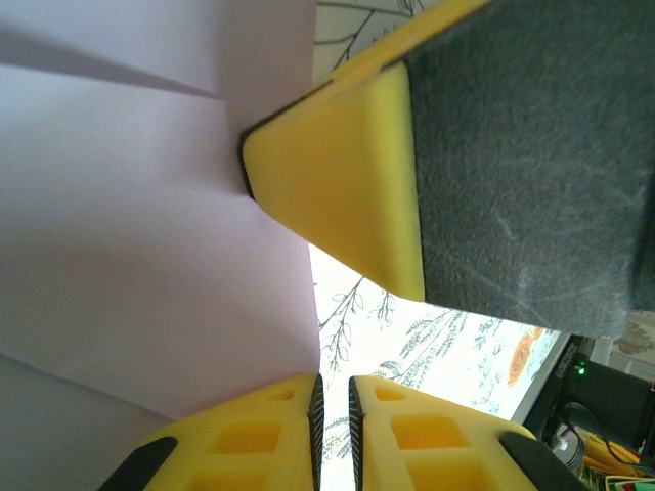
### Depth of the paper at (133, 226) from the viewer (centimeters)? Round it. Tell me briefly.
7 centimetres, roughly.

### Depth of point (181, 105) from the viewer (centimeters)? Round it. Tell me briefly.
7 centimetres, roughly.

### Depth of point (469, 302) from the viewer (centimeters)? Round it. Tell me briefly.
6 centimetres, roughly.

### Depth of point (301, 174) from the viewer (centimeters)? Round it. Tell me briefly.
7 centimetres, roughly.

